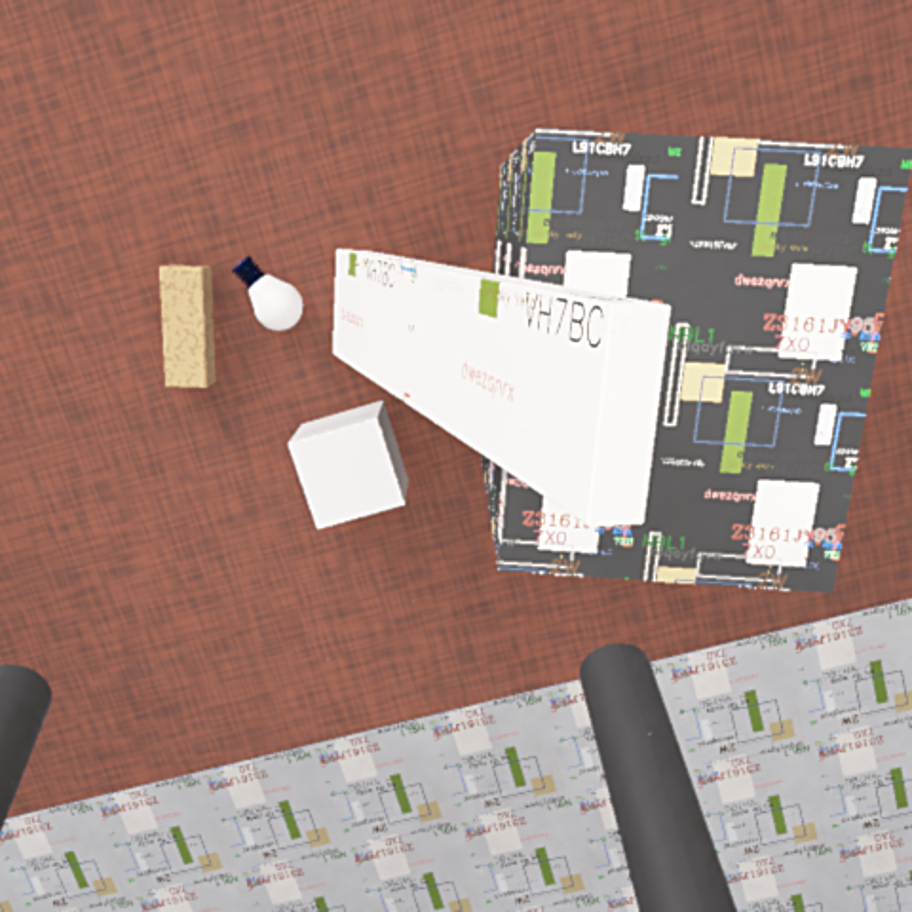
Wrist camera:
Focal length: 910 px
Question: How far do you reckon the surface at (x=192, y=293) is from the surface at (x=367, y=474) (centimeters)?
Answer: 11.6 cm

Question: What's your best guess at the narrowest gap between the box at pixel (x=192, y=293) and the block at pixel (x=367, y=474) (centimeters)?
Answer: 4.7 cm

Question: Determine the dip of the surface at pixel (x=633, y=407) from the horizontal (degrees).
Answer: 20 degrees

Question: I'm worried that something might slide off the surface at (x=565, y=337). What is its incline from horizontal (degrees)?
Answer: 70 degrees

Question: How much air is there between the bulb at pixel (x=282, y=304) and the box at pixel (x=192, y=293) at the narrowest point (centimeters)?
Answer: 1.2 cm

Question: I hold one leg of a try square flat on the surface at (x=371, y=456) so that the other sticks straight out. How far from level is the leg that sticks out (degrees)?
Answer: 90 degrees

